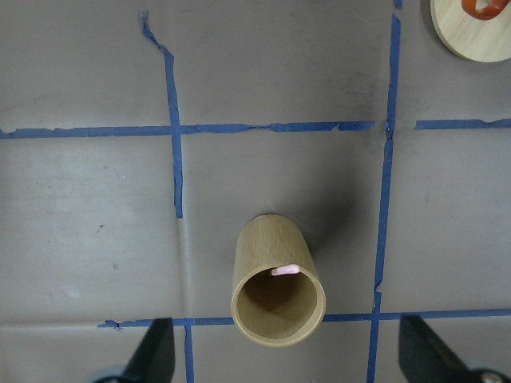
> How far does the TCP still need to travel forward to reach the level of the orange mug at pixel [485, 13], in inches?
5.4 in
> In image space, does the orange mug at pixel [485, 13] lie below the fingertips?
no
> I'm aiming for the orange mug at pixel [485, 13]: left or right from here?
right
